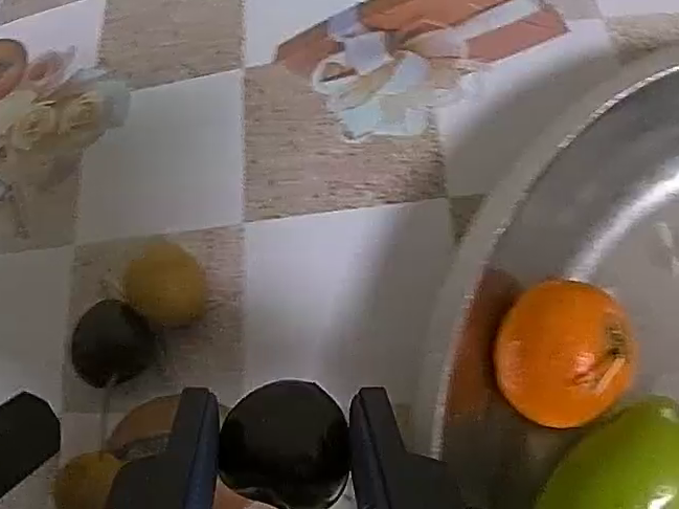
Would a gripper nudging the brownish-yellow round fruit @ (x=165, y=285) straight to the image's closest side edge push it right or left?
Left

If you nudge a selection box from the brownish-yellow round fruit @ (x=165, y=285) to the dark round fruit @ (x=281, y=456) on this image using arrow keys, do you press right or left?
Right

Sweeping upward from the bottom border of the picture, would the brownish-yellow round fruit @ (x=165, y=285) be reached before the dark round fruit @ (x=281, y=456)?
No

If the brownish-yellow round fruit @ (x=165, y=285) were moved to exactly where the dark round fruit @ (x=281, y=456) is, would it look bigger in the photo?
Yes

